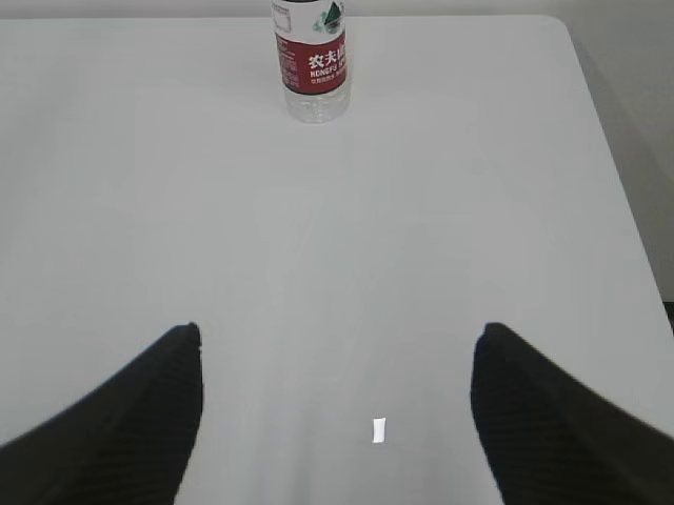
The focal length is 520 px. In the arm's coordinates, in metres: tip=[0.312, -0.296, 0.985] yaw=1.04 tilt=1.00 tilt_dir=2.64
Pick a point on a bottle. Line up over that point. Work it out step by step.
Bottle: pixel (312, 60)
Where the gripper would land: (344, 475)
Gap right in the image ≈ -0.020 m
Gap up in the image ≈ 0.325 m
Image right, in the arm's axes = (cos(yaw), sin(yaw)) = (cos(1.04), sin(1.04)) = (0.506, 0.862)
Image up, in the arm's axes = (-sin(yaw), cos(yaw)) = (-0.862, 0.506)
Move = gap right * image right + gap up * image up = -0.020 * (0.506, 0.862) + 0.325 * (-0.862, 0.506) = (-0.290, 0.147) m
New position = tip + move = (0.312, -0.296) + (-0.290, 0.147) = (0.022, -0.149) m
Distance to move = sqrt((-0.290)^2 + 0.147^2) = 0.325 m
Already lined up (within 0.02 m)? 0.325 >= 0.02, so no
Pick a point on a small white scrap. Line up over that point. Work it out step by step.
Small white scrap: pixel (378, 430)
Where the gripper would land: (344, 475)
Gap right in the image ≈ 0.022 m
Gap up in the image ≈ 0.024 m
Image right, in the arm's axes = (cos(yaw), sin(yaw)) = (cos(1.04), sin(1.04)) = (0.506, 0.862)
Image up, in the arm's axes = (-sin(yaw), cos(yaw)) = (-0.862, 0.506)
Move = gap right * image right + gap up * image up = 0.022 * (0.506, 0.862) + 0.024 * (-0.862, 0.506) = (-0.010, 0.031) m
New position = tip + move = (0.312, -0.296) + (-0.010, 0.031) = (0.302, -0.265) m
Distance to move = sqrt((-0.010)^2 + 0.031^2) = 0.033 m
Already lined up (within 0.02 m)? 0.033 >= 0.02, so no
